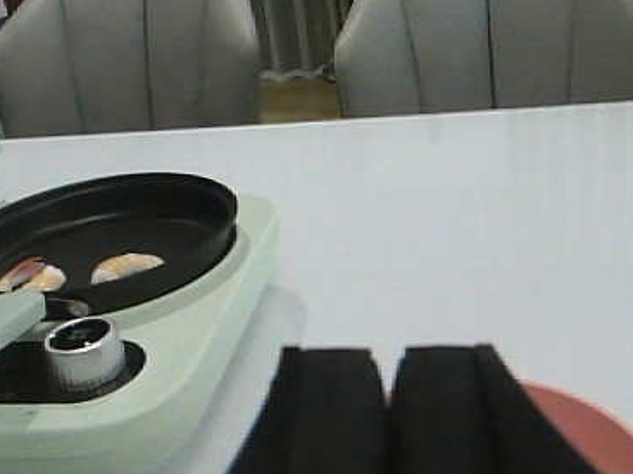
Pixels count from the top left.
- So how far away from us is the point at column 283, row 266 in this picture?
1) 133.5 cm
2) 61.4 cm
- 2
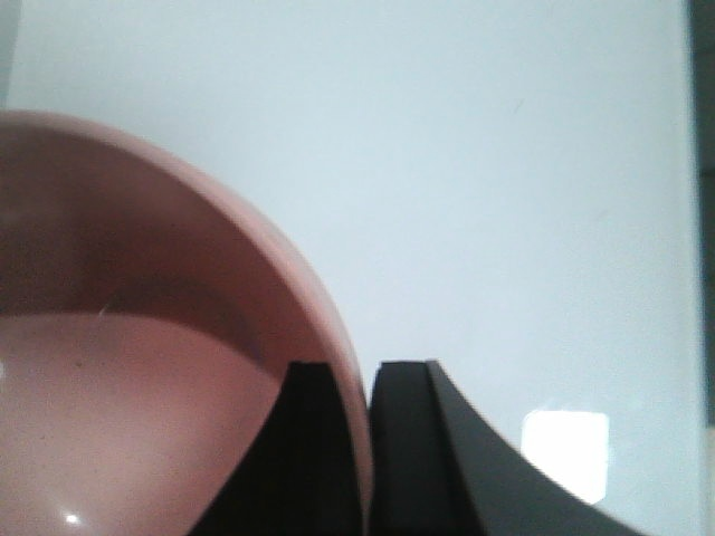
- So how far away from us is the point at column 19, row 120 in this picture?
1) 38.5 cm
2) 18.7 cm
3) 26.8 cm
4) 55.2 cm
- 3
